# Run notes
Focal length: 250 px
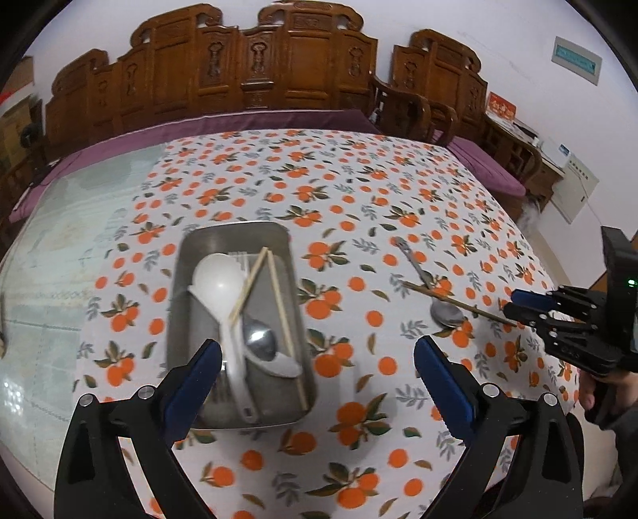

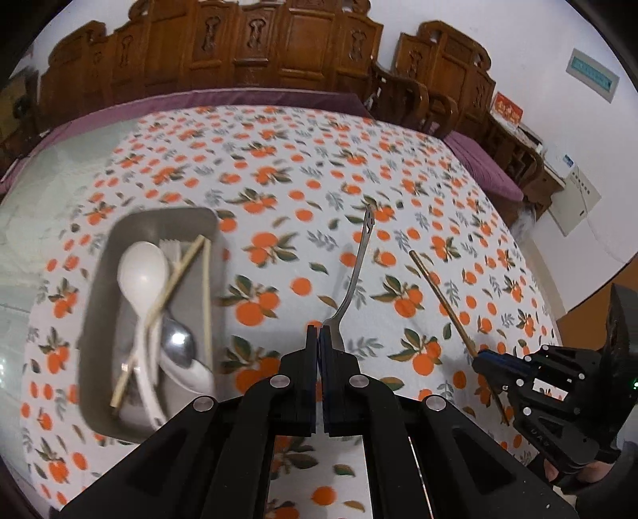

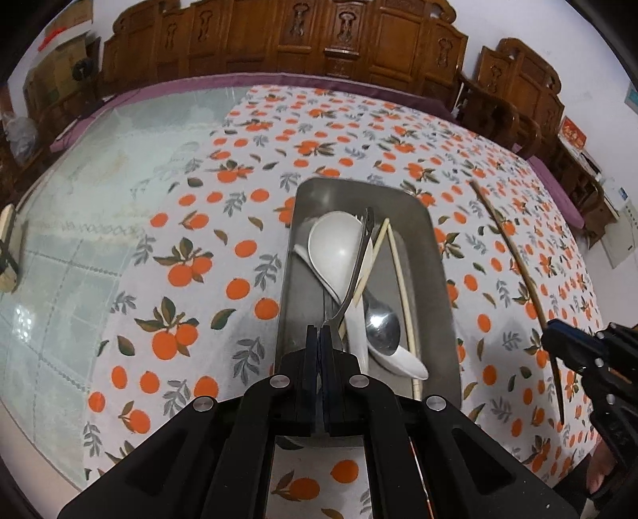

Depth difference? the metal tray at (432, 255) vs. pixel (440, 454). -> About 14.8 centimeters further away.
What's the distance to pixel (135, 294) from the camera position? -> It's 18.7 centimeters away.
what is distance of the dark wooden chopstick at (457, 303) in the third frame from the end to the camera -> Looks like 29.4 centimeters.
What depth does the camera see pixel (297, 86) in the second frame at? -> About 92.2 centimeters.
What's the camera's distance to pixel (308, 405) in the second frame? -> I'd estimate 7.2 centimeters.
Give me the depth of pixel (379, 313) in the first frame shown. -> Somewhere near 27.6 centimeters.
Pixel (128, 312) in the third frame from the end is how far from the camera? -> The depth is 23.3 centimeters.
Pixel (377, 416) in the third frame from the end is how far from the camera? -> Looks like 20.5 centimeters.
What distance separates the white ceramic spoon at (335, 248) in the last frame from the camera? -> Roughly 20.0 centimeters.
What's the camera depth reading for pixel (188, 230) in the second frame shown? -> About 23.2 centimeters from the camera.
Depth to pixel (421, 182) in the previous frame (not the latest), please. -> Its depth is about 42.2 centimeters.
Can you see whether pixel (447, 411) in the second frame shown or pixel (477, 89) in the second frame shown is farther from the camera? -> My answer is pixel (477, 89) in the second frame shown.
